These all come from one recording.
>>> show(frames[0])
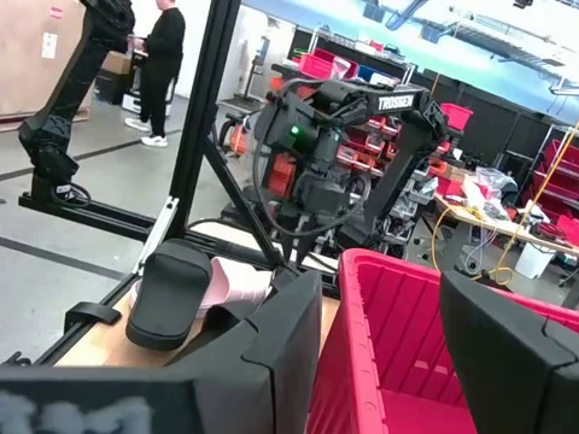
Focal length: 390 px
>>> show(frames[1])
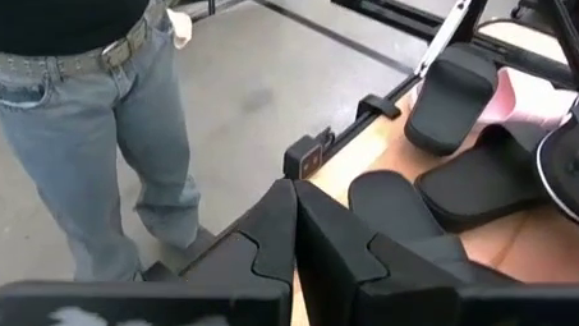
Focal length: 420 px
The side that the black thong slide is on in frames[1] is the right.
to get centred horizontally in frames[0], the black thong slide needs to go right.
